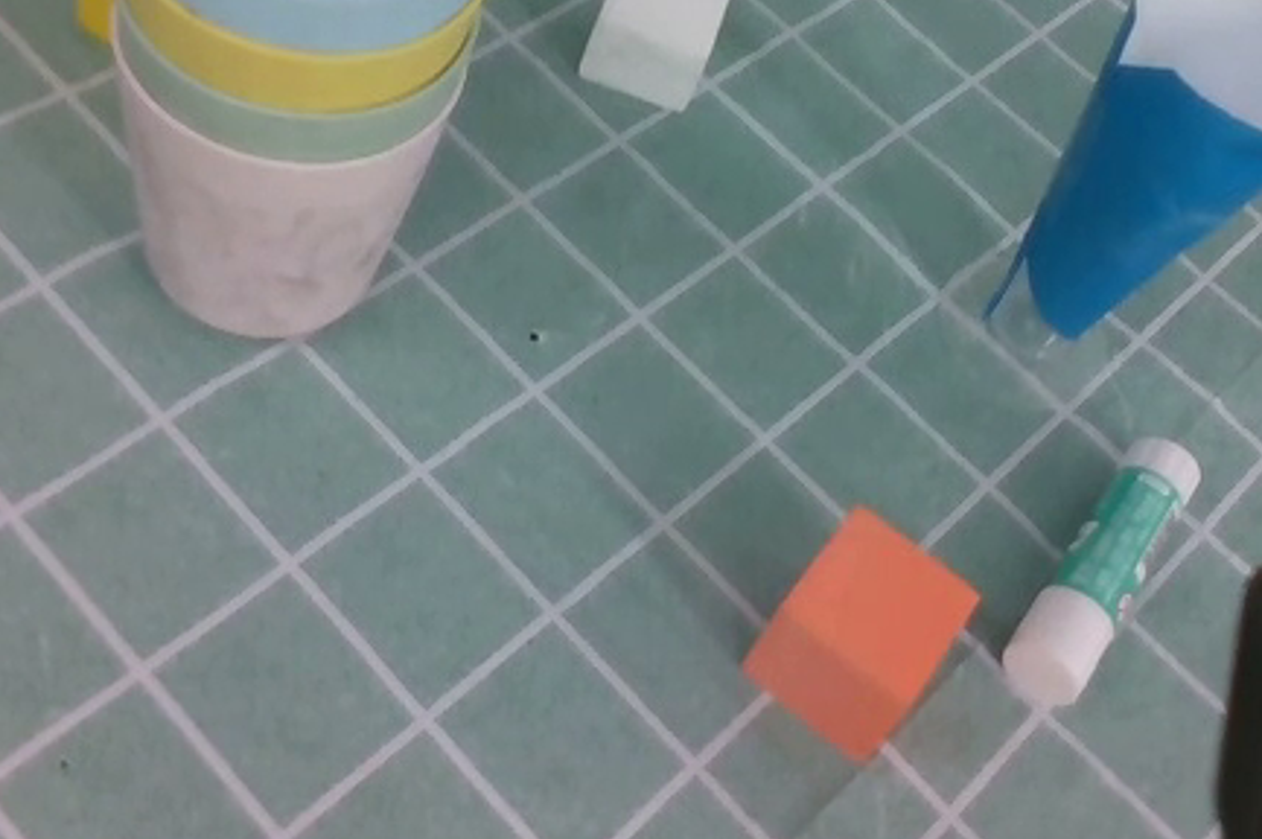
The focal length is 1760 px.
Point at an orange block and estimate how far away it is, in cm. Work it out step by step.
Location: (867, 633)
Edge pixels: (800, 719), (923, 552)
Size in pixels = sqrt((923 - 800)^2 + (719 - 552)^2) = 207 px
Real size ≈ 4.8 cm
Distance from the camera = focal length * real size / size in pixels = 1760 * 4.8 / 207 = 40.8 cm
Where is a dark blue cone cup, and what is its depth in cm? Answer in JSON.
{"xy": [1161, 167], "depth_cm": 41.7}
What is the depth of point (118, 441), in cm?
41.2
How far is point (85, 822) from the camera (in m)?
0.36
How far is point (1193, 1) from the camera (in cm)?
42.7
